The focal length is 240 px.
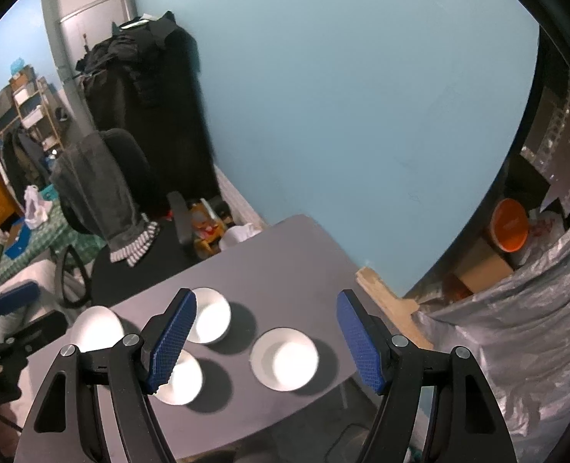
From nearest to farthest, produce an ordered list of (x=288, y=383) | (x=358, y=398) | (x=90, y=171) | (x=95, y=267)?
(x=288, y=383)
(x=90, y=171)
(x=95, y=267)
(x=358, y=398)

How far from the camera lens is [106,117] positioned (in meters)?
0.69

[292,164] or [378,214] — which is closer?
[378,214]

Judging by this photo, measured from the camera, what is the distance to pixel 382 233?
0.38 m

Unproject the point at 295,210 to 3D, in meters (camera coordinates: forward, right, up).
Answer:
(0.646, 0.029, 0.056)

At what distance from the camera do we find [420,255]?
12.66 inches

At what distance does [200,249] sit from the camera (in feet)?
3.30

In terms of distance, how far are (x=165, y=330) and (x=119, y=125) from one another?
3.507 ft

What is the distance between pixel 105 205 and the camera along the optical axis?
71.4cm

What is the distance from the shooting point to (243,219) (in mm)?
1192

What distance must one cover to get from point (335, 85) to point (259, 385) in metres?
0.50

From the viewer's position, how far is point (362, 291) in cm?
45.9

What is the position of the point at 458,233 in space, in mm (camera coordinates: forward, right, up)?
(244, 223, -2)

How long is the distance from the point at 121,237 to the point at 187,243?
41.6 centimetres

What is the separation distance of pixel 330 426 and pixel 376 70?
3.858 feet

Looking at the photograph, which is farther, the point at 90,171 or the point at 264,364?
the point at 90,171

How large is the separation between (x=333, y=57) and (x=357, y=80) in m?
0.05

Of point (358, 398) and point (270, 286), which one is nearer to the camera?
point (270, 286)

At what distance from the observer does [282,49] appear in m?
0.34

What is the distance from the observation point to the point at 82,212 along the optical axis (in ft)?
2.17

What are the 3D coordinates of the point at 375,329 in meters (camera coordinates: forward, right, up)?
(0.083, 0.036, -0.038)

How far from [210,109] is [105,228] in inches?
25.46

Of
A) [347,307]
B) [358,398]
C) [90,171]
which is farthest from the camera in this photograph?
[358,398]
